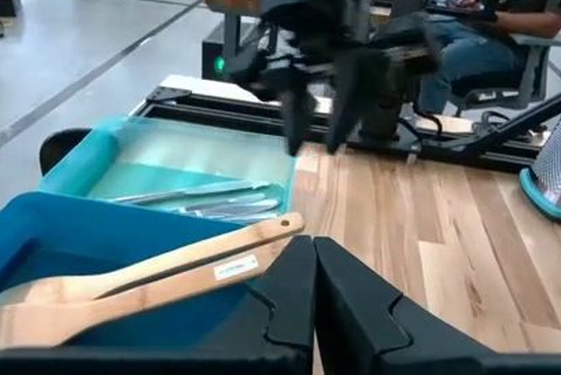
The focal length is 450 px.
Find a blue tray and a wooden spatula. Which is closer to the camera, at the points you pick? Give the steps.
Blue tray: at (139, 155), depth ≈ 62.5 cm
Wooden spatula: at (78, 287), depth ≈ 37.9 cm
Comparison: 37.9 < 62.5
Closer: wooden spatula
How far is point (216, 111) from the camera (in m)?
0.753
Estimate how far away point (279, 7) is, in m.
0.338
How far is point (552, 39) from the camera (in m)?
1.888
